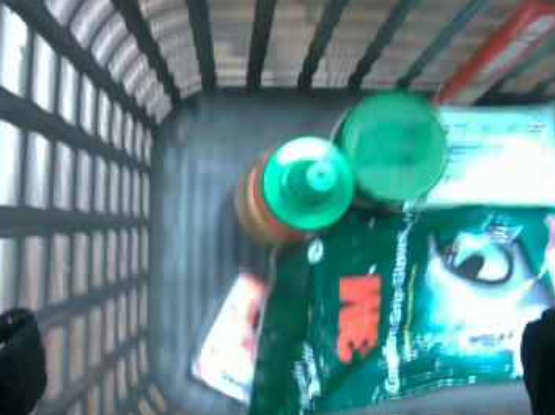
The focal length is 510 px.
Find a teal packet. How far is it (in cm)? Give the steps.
Location: (406, 297)
Edge pixels: (415, 212), (446, 386)
Span in pixels = sqrt((446 - 415)^2 + (386 - 212)^2) = 177 px
Physical span: about 12.4 cm
Depth = focal length * physical span / span in pixels = 510 * 12.4 / 177 = 35.7 cm
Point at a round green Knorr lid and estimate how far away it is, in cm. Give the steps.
Location: (308, 179)
Edge pixels: (287, 144), (328, 224)
Span in pixels = sqrt((328 - 287)^2 + (224 - 144)^2) = 90 px
Physical span: about 4.7 cm
Depth = focal length * physical span / span in pixels = 510 * 4.7 / 90 = 26.6 cm
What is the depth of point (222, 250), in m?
0.361
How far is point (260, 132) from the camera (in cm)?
37.7
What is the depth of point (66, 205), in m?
0.207
